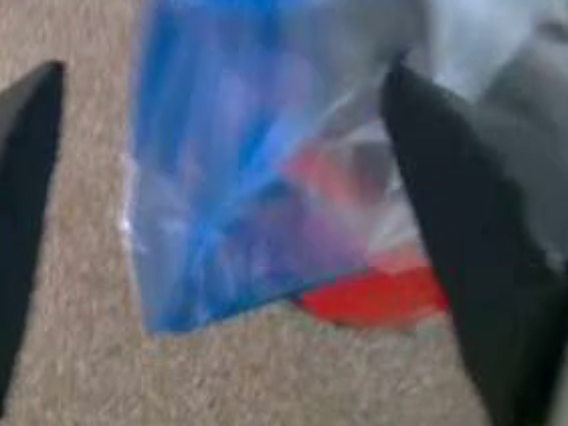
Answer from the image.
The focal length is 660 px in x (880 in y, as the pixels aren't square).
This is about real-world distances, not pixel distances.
Pixel column 306, row 320 and pixel column 199, row 348 sit about 2.6 inches from each other.
Along the camera's viewing axis, pixel column 75, row 255 is 15.0 inches out.
Taking depth into account, pixel column 75, row 255 and pixel column 89, row 148 are 2.1 inches apart.
The range from the camera to pixel column 199, row 348 is 15.2 inches.
